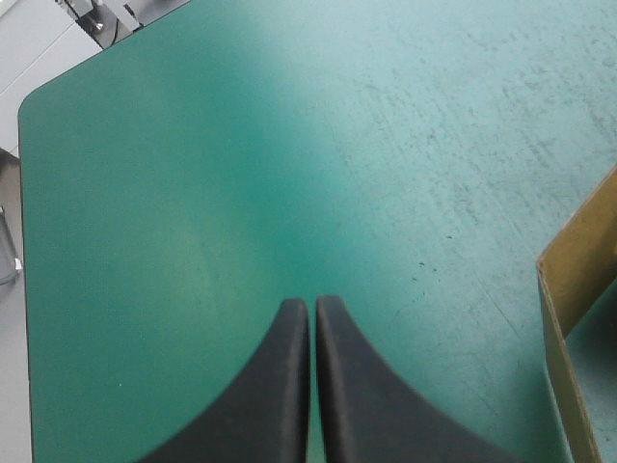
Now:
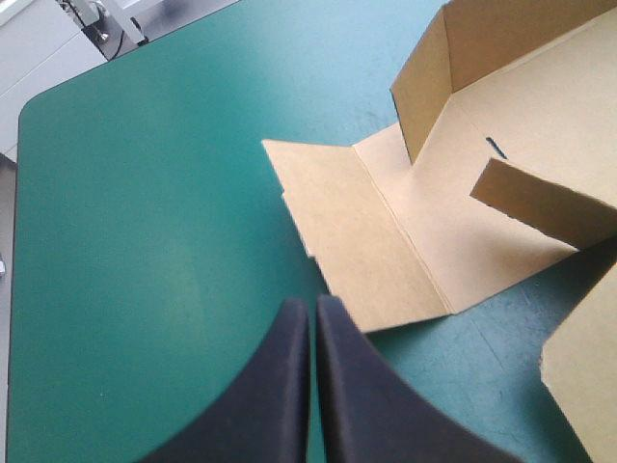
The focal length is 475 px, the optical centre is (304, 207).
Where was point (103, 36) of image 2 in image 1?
[98, 25]
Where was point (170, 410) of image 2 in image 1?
[187, 397]
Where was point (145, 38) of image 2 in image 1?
[139, 24]
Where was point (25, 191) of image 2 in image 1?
[29, 188]
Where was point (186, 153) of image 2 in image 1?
[186, 140]
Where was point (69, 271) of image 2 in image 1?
[79, 265]
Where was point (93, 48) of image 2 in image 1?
[88, 39]
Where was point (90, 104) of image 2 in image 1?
[86, 96]
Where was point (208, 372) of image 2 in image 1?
[223, 358]
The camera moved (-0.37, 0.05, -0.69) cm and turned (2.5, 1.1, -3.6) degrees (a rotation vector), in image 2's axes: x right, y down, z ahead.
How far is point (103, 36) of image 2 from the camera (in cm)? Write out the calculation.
Match in image 1: (98, 25)
Lens distortion: small
Corrected for the turn = (98, 25) rotated by (-2.5, -1.1, 3.6) degrees = (102, 34)
Shift in y = 34 − 36 = -2 px, too small to triangulate
Depth by eye ≈ 182.0 cm
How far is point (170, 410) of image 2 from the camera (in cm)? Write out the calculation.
Match in image 1: (187, 397)
Lens distortion: small
Corrected for the turn = (187, 397) rotated by (-2.5, -1.1, 3.6) degrees = (162, 414)
Shift in x = 162 − 170 = -8 px, too small to triangulate
Depth by eye ≈ 37.4 cm
